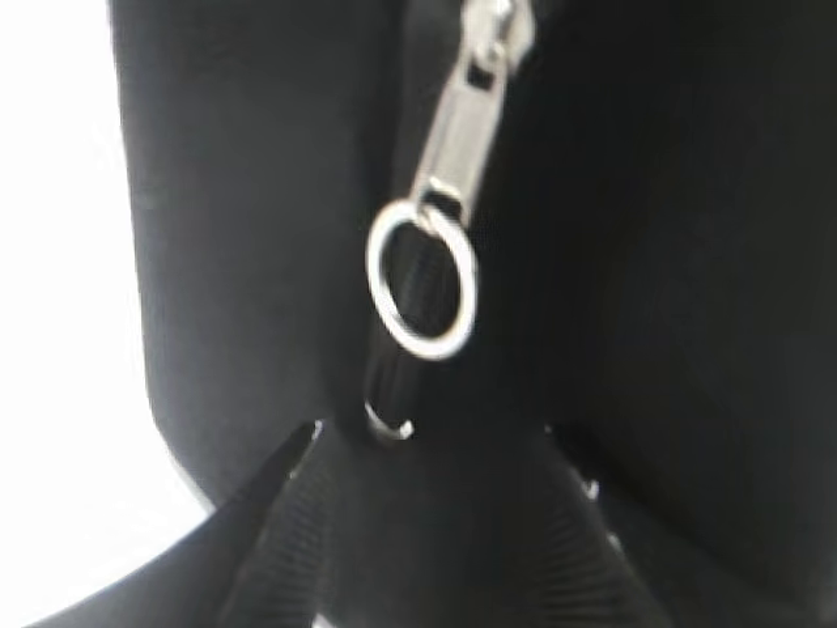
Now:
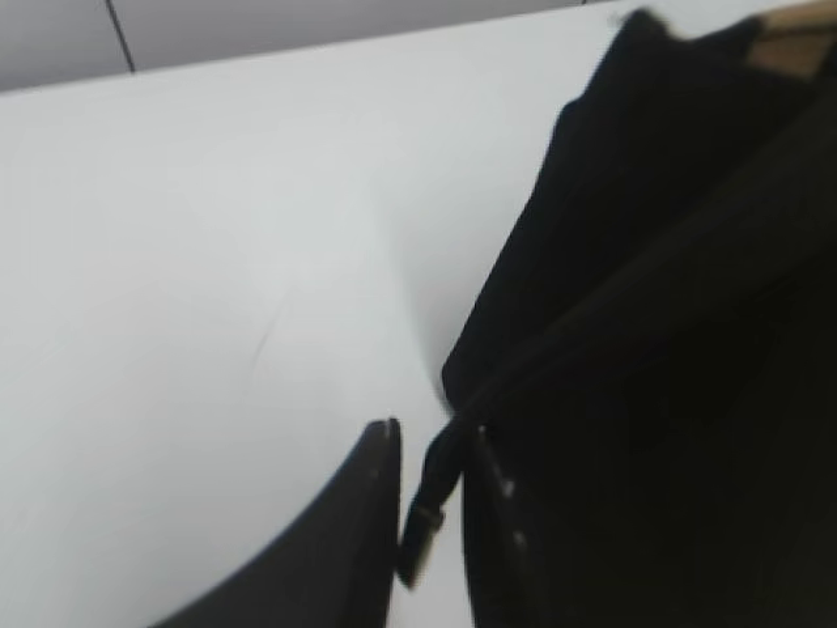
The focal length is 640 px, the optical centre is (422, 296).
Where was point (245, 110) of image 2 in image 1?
out of view
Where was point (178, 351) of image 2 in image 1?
out of view
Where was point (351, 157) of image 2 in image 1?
out of view
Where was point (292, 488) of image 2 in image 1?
out of view
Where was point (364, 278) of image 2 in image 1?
out of view
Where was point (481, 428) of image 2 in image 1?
on the gripper
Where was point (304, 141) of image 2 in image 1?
out of view
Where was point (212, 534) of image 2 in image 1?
out of view
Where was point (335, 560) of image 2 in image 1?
on the gripper
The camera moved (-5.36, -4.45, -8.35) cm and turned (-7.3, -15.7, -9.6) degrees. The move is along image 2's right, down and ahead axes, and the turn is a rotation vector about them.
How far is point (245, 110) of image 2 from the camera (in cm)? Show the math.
Same point in image 1: out of view, so can't triangulate
Depth by eye ~ 41.2 cm
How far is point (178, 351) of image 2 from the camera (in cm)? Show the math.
Same point in image 1: out of view, so can't triangulate
Depth by eye ~ 29.8 cm
